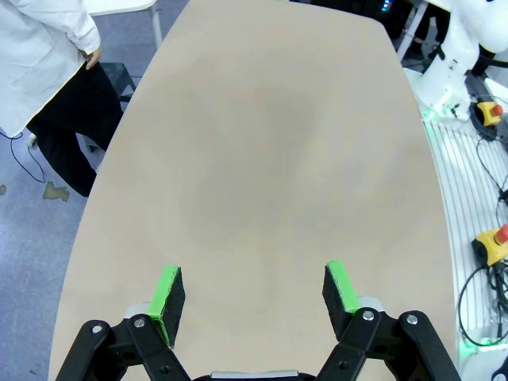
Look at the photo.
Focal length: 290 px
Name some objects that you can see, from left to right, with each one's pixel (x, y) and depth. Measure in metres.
dark gray stool: [120, 78], 1.219 m
white table: [469, 197], 0.623 m

